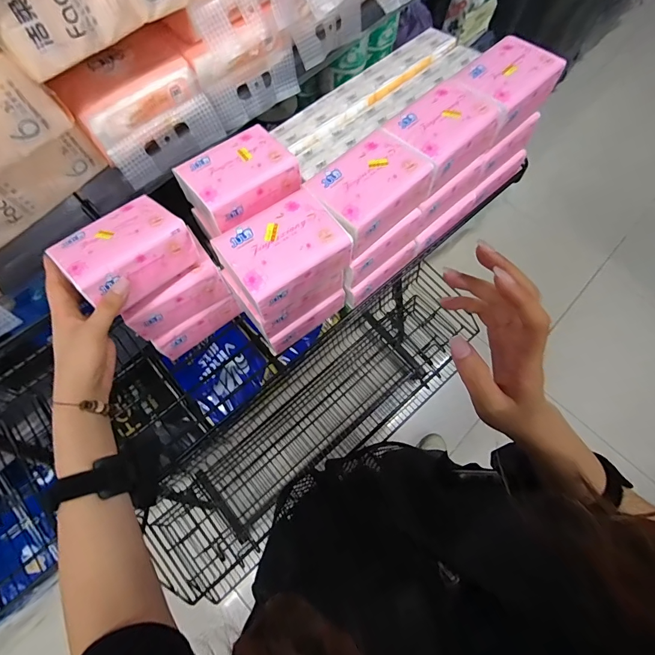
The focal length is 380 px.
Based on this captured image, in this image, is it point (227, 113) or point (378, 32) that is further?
point (378, 32)

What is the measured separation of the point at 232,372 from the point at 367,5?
847 millimetres

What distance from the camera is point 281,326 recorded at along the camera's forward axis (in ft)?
1.483

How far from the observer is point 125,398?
99.0cm

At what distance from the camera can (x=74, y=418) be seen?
34.0 cm

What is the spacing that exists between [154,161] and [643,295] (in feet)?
6.138

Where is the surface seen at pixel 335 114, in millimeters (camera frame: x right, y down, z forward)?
(10, -276, 489)

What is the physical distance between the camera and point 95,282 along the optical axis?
35.7 centimetres

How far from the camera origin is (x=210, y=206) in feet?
1.314

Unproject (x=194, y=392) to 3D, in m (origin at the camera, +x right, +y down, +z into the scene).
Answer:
(-0.357, 0.176, 1.016)

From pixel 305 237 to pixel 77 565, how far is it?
1.126 ft

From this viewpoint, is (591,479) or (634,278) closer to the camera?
(591,479)

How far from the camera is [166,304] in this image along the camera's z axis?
435 millimetres

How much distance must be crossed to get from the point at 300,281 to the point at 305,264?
0.019 meters

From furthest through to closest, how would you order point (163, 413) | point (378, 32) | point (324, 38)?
point (163, 413) → point (378, 32) → point (324, 38)

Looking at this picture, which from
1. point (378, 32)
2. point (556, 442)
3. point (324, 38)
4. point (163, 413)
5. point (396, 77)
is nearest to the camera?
point (556, 442)

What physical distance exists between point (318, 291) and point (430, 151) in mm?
199

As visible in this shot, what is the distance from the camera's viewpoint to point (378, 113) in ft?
1.604

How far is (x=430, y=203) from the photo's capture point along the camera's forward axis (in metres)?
0.469

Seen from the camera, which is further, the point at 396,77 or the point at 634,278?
the point at 634,278

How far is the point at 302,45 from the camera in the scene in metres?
0.584

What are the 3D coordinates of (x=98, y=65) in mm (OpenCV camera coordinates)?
(-289, -330, 475)

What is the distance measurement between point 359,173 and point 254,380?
768mm
